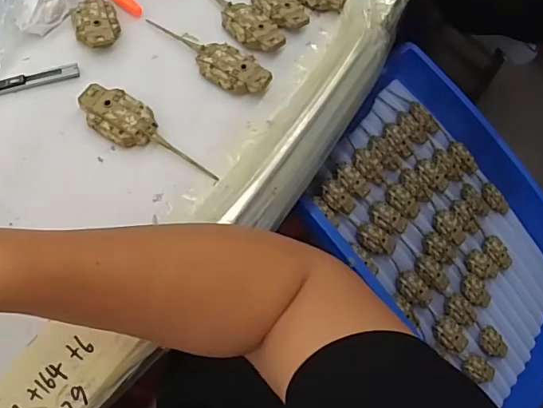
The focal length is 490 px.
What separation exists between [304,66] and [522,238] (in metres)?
0.584

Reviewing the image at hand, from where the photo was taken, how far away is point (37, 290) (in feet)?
0.643

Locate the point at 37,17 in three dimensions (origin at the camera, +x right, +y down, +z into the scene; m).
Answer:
(-0.189, -0.161, 0.357)

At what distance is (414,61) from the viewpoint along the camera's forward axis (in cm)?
79.5

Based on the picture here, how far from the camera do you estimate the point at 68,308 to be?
20.7 centimetres

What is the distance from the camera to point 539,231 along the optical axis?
2.536ft

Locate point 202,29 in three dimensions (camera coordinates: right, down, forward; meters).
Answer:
(-0.054, -0.150, 0.400)

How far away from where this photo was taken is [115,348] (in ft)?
0.968

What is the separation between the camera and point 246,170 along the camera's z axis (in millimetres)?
354

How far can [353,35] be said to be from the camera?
0.431 metres

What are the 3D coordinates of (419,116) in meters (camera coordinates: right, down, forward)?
(0.256, -0.145, 0.795)

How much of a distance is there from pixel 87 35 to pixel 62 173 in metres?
0.122

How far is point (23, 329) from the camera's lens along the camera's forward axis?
287 mm

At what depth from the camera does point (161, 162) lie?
0.348 meters

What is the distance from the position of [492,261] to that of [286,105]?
513 mm
